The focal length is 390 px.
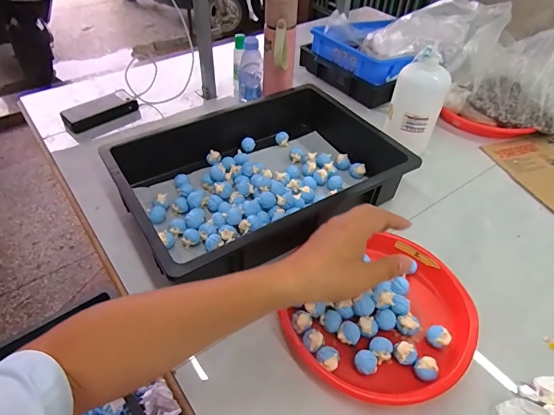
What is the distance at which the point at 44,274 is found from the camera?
1421 millimetres

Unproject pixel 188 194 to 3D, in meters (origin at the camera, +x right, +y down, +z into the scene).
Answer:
(-0.151, -0.023, 0.648)

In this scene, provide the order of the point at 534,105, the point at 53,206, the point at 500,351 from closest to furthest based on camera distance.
the point at 500,351, the point at 534,105, the point at 53,206

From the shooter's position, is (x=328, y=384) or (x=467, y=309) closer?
(x=328, y=384)

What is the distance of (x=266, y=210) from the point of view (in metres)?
0.640

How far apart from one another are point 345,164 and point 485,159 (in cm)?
29.6

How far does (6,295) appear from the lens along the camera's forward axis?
1.331 meters

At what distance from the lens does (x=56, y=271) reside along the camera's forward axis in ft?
4.644

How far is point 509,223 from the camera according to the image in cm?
67.4

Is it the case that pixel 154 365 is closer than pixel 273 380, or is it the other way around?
pixel 154 365

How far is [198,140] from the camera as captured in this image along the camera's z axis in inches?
29.33

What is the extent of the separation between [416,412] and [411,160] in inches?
14.91

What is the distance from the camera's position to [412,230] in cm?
65.9

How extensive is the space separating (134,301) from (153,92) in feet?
2.225

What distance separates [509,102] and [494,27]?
0.653 ft

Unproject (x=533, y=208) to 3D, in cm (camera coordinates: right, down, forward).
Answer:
(45.1, 0.2, 70.3)

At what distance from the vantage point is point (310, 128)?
83.0 centimetres

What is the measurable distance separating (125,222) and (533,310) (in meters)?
0.626

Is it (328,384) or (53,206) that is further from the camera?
(53,206)

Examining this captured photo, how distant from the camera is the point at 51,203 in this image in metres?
1.666

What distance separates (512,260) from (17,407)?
25.64 inches

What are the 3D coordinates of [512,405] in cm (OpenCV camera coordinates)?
(26.8, 22.6, 45.4)

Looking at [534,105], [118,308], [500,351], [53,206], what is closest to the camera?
[118,308]
